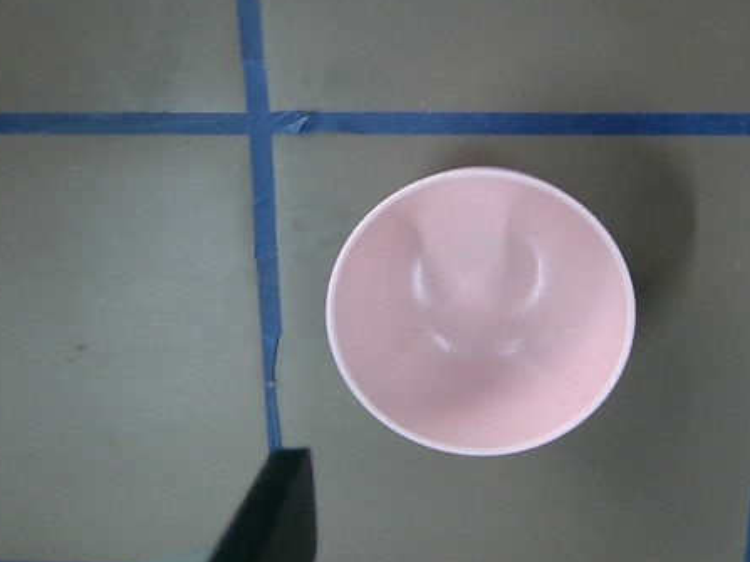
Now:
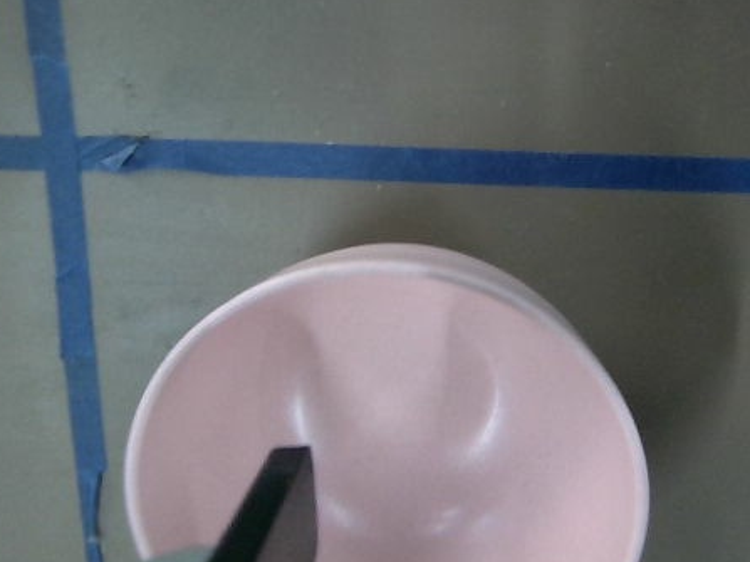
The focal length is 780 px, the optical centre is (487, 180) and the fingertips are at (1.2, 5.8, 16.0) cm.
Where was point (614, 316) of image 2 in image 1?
[615, 218]
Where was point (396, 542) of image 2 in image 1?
[479, 361]
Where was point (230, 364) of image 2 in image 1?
[378, 249]
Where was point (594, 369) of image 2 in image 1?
[604, 236]
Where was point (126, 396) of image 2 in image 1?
[296, 283]
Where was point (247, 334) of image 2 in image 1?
[387, 230]
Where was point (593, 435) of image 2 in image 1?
[603, 282]
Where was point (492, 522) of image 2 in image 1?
[538, 345]
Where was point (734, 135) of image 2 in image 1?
[687, 98]
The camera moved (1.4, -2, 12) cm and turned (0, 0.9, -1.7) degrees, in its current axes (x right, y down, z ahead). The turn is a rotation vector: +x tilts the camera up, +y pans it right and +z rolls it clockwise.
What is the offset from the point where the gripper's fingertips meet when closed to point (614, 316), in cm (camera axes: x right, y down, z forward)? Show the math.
Same point in image 1: (615, 218)
Lens distortion: small
Corrected for the turn = (615, 218) rotated by (0, -0.9, 1.7) degrees = (601, 221)
Disparity in y = 221 - 316 = -95 px
Pixels from centre = 221 - 180 = 41 px
Depth = (focal length * move down - pixels from centre * move ahead) / disparity = (780 * (-2) - 41 * 12) / (-95) = (-1560 - 492) / (-95) = -2052 / (-95) = 21.6 cm
Right of the camera = (x - centre x) * depth / focal length = (614 - 487) * 21.6 / 780 = 3.5 cm
Down from the camera = (y - centre y) * depth / focal length = (316 - 180) * 21.6 / 780 = 3.8 cm
From the fingertips = (right, down, depth) - fingertips = (3.5, 3.8, 21.6) - (1.2, 5.8, 16.0) = (2.3, -2.0, 5.6) cm
Between the fingers? no
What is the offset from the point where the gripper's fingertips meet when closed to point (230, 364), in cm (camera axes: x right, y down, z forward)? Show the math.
Same point in image 1: (378, 249)
Lens distortion: small
Corrected for the turn = (378, 249) rotated by (0, -0.9, 1.7) degrees = (363, 246)
Disparity in x = 363 - 230 = 133 px
Pixels from centre = 363 - 487 = -124 px
Depth = (focal length * move right - pixels from centre * move ahead) / disparity = (780 * 1.4 - (-124) * 12) / 133 = (1092 - (-1488)) / 133 = 2580 / 133 = 19.4 cm
Right of the camera = (x - centre x) * depth / focal length = (230 - 487) * 19.4 / 780 = -6.4 cm
Down from the camera = (y - centre y) * depth / focal length = (364 - 180) * 19.4 / 780 = 4.6 cm
From the fingertips = (right, down, depth) - fingertips = (-6.4, 4.6, 19.4) - (1.2, 5.8, 16.0) = (-7.6, -1.2, 3.4) cm
Between the fingers? no
